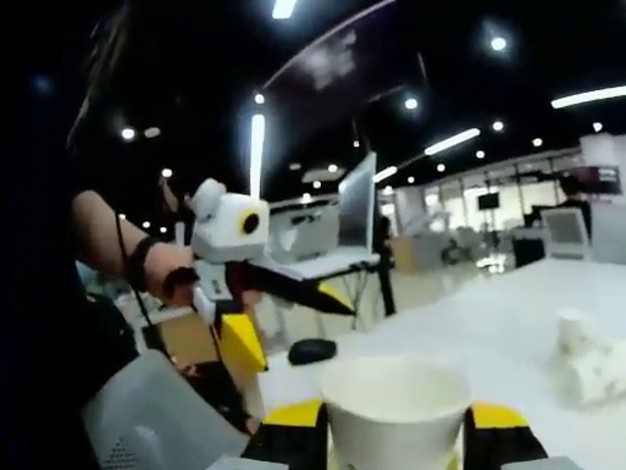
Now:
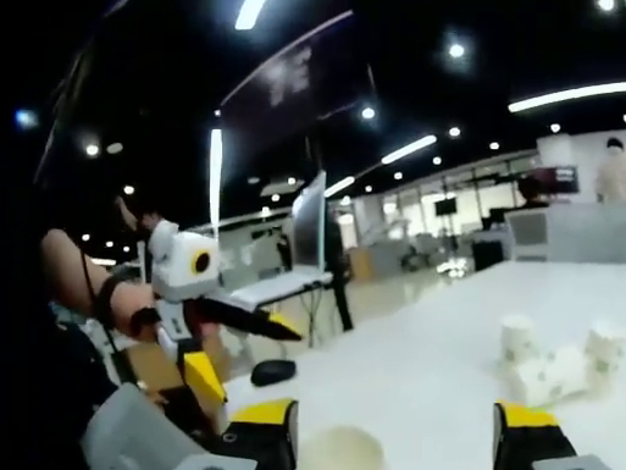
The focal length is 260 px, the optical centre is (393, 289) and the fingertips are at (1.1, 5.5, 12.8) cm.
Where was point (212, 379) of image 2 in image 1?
[253, 343]
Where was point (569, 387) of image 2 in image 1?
[623, 385]
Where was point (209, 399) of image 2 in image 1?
[247, 365]
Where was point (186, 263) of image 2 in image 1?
[232, 223]
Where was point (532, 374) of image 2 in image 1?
[589, 368]
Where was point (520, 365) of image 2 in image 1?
[577, 359]
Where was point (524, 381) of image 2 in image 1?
[580, 375]
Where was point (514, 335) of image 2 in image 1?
[570, 328]
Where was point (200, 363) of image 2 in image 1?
[240, 325]
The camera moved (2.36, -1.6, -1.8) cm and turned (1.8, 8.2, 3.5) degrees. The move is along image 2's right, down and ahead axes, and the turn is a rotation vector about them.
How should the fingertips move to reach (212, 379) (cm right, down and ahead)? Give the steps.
Match in image 1: (253, 343)
Lens distortion: too large to triangulate
Depth ≈ 15.7 cm
Right of the camera ≈ -14.0 cm
Down from the camera ≈ 6.9 cm
From the fingertips = (right, down, depth) − fingertips = (-14.0, 6.9, 15.7) − (1.1, 5.5, 12.8) = (-15.1, 1.4, 2.9) cm
Would the fingertips close on that exact spot? no
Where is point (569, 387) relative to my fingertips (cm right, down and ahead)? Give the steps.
Match in image 1: (623, 385)
Lens distortion: too large to triangulate
Depth ≈ 22.8 cm
Right of the camera ≈ 19.9 cm
Down from the camera ≈ 11.1 cm
From the fingertips = (right, down, depth) − fingertips = (19.9, 11.1, 22.8) − (1.1, 5.5, 12.8) = (18.8, 5.6, 10.0) cm
Would the fingertips close on that exact spot? no
